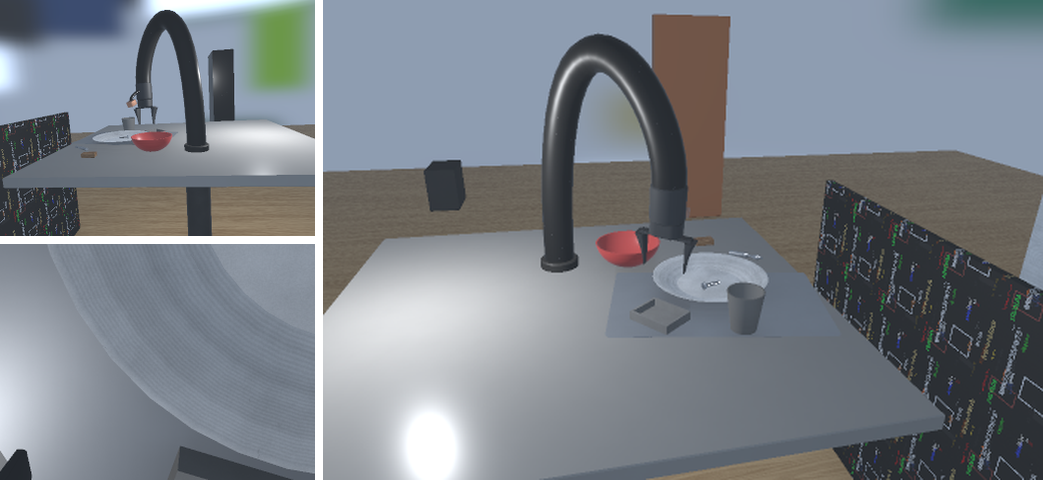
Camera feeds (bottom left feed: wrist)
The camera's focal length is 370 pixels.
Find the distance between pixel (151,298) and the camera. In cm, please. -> 14.5 centimetres.
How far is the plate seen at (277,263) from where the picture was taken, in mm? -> 144 millimetres.
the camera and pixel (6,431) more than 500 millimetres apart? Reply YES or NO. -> NO.
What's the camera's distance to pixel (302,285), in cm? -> 14.6 centimetres.
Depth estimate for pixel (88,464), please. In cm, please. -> 20.2 centimetres.
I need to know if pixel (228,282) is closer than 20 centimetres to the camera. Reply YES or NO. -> YES.
